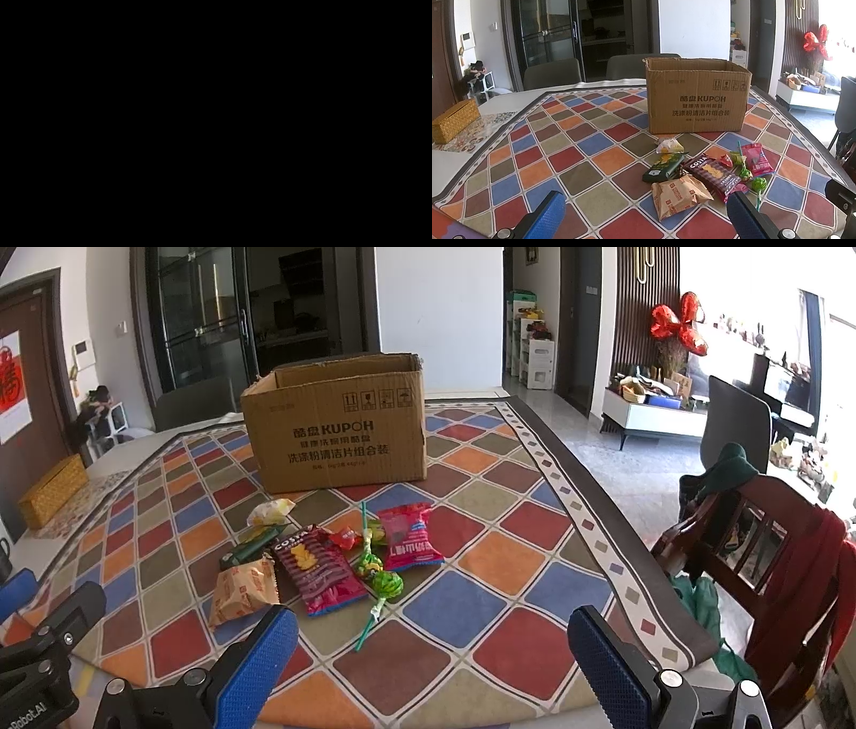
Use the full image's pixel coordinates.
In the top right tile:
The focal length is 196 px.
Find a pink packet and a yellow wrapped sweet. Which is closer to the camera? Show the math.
Pink packet: at (757, 159), depth ≈ 31.6 cm
Yellow wrapped sweet: at (669, 145), depth ≈ 36.4 cm
Compare the depths: 31.6 < 36.4
Closer to the camera: pink packet
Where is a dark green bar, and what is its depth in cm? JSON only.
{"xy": [668, 167], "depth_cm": 31.4}
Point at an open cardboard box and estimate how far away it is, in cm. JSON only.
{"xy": [698, 98], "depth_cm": 39.9}
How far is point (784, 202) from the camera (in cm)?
25.0
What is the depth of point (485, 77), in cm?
151.4
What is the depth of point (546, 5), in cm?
138.9
